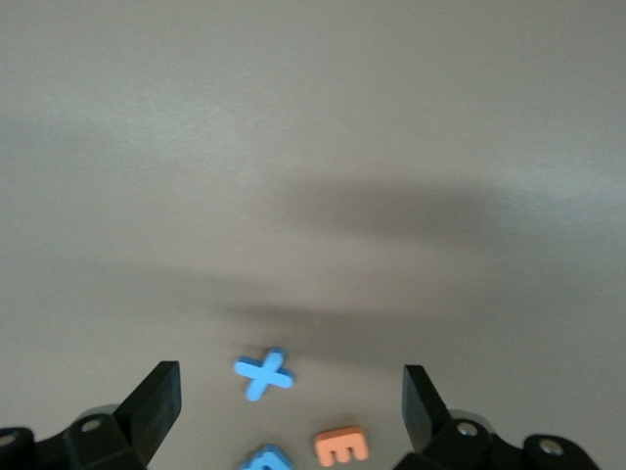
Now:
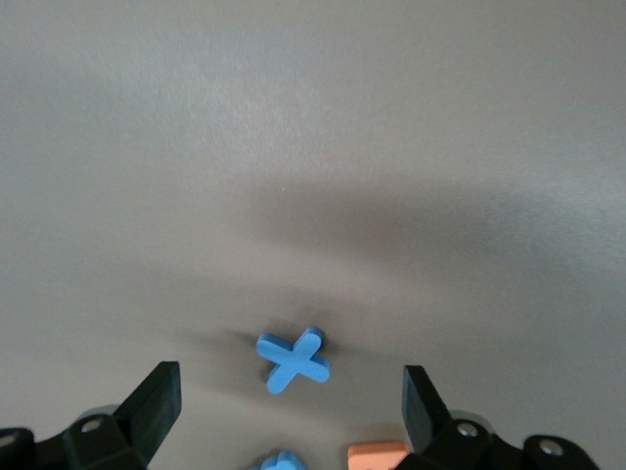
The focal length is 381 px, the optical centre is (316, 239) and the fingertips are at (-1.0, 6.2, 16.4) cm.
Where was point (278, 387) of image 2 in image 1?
[254, 395]
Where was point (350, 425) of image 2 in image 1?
[315, 417]
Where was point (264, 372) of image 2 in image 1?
[243, 386]
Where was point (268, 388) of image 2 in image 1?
[247, 397]
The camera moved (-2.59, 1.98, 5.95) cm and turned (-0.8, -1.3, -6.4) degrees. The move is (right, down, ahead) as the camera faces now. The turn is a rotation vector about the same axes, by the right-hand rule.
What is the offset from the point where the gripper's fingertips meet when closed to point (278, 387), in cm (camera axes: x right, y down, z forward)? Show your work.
Match in image 1: (254, 395)
Lens distortion: small
Corrected for the turn = (254, 395) rotated by (0.8, 1.3, 6.4) degrees = (247, 381)
Parallax in x = 247 − 278 = -31 px
Pixels from centre = 247 − 316 = -69 px
Depth = (focal length × move right − pixels from centre × move ahead) / parallax = (381 × (-2.59) − (-69) × 5.95) / (-31) = (-986.79 − (-410.55)) / (-31) = -576.24 / (-31) = 18.6 cm
Right of the camera = (x − centre x) × depth / focal length = (278 − 316) × 18.6 / 381 = -1.9 cm
Down from the camera = (y − centre y) × depth / focal length = (387 − 239) × 18.6 / 381 = 7.2 cm
From the fingertips = (right, down, depth) − fingertips = (-1.9, 7.2, 18.6) − (-1.0, 6.2, 16.4) = (-0.9, 1.0, 2.2) cm
Between the fingers? no
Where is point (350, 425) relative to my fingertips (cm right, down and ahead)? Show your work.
Match in image 1: (315, 417)
Lens distortion: small
Corrected for the turn = (315, 417) rotated by (0.8, 1.3, 6.4) degrees = (304, 410)
Parallax in x = 304 − 350 = -46 px
Pixels from centre = 304 − 316 = -12 px
Depth = (focal length × move right − pixels from centre × move ahead) / parallax = (381 × (-2.59) − (-12) × 5.95) / (-46) = (-986.79 − (-71.4)) / (-46) = -915.39 / (-46) = 19.9 cm
Right of the camera = (x − centre x) × depth / focal length = (350 − 316) × 19.9 / 381 = 1.8 cm
Down from the camera = (y − centre y) × depth / focal length = (425 − 239) × 19.9 / 381 = 9.7 cm
From the fingertips = (right, down, depth) − fingertips = (1.8, 9.7, 19.9) − (-1.0, 6.2, 16.4) = (2.8, 3.5, 3.5) cm
Between the fingers? no
